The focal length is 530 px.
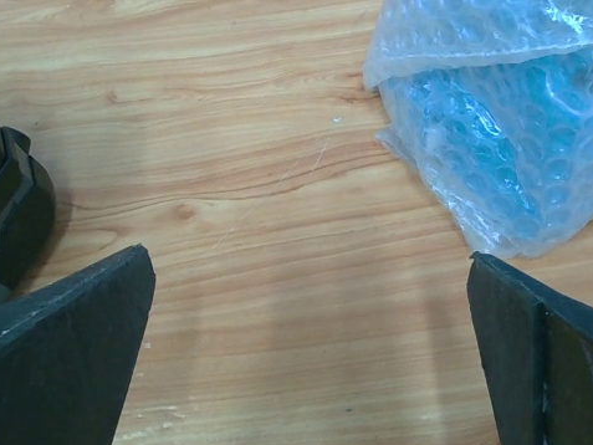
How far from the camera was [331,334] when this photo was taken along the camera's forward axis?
0.208 meters

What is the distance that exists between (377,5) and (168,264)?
0.573 feet

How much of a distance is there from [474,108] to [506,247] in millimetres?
57

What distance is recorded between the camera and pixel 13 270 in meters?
0.224

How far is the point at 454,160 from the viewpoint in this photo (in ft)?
0.654

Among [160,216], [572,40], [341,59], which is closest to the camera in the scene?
[572,40]

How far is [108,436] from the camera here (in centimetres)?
12.6

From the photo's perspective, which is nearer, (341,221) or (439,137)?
(439,137)

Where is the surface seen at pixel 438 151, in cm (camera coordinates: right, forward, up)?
(5.5, 20.4, 2.8)

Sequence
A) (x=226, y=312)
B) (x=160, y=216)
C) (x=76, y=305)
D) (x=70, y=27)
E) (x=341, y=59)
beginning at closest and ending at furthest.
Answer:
(x=76, y=305) < (x=226, y=312) < (x=160, y=216) < (x=341, y=59) < (x=70, y=27)

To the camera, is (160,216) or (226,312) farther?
(160,216)

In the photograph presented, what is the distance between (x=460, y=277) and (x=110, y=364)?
0.137 meters

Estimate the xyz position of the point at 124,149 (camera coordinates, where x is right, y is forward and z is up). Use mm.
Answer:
(-83, 262, 36)

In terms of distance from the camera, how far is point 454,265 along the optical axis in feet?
0.697

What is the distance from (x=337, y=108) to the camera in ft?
0.837

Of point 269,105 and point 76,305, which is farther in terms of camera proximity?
point 269,105

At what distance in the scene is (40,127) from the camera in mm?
276

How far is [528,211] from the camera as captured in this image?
0.185 metres

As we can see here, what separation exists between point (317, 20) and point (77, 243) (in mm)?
165

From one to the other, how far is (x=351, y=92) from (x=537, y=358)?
0.608ft

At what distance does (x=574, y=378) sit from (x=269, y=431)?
136mm

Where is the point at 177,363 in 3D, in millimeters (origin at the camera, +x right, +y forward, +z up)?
(-46, 212, -54)

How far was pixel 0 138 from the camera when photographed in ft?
0.674
